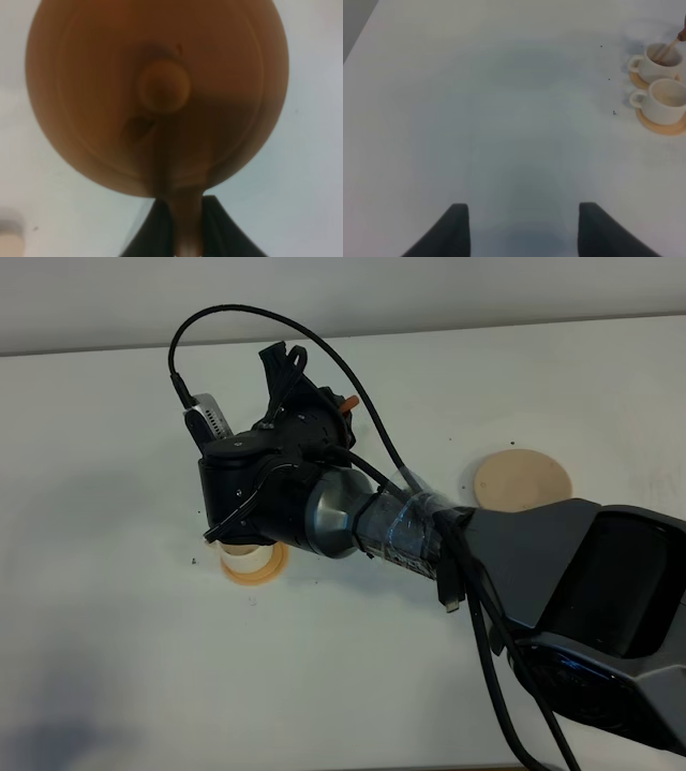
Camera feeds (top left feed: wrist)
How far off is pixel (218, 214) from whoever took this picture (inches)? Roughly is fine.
It's 4 in away.
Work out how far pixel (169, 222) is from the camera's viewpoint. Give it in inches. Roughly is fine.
4 in, roughly.
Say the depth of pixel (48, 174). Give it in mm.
Maybe 271 mm.
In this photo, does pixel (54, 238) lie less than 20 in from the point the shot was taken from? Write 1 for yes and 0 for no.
1
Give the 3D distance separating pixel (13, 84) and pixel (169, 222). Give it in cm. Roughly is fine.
About 14 cm, straight-line.
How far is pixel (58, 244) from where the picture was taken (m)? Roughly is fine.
Estimated at 0.35 m.
